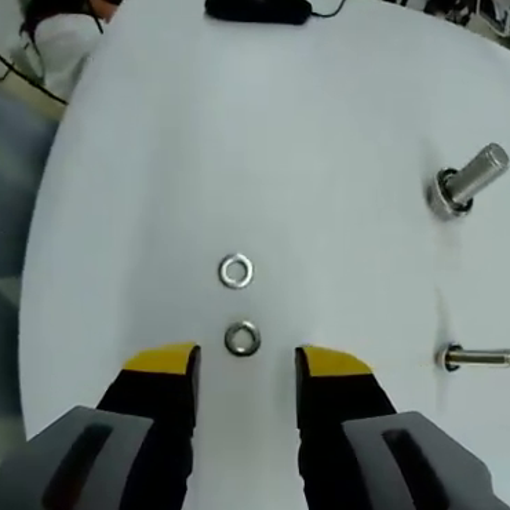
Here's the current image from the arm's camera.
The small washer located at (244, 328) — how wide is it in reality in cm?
1.9 centimetres

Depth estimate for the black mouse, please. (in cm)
22.7 centimetres

